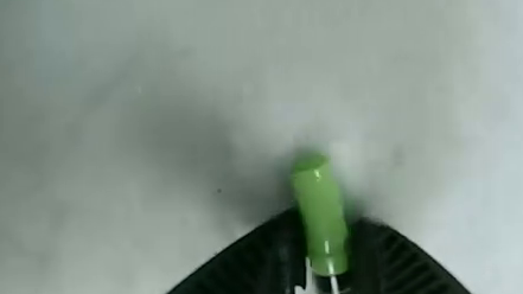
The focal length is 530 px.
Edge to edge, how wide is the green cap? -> 0.4 inches
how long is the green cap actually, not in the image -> 1.2 inches
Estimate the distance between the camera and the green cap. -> 5.3 inches
